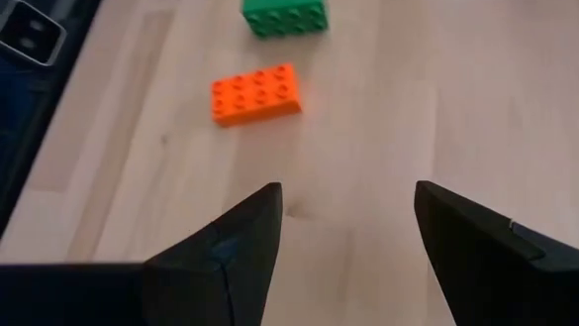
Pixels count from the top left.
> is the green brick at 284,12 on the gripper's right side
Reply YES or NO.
NO
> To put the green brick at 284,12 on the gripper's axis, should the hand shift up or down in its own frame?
up
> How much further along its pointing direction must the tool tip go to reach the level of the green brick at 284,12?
16.7 centimeters
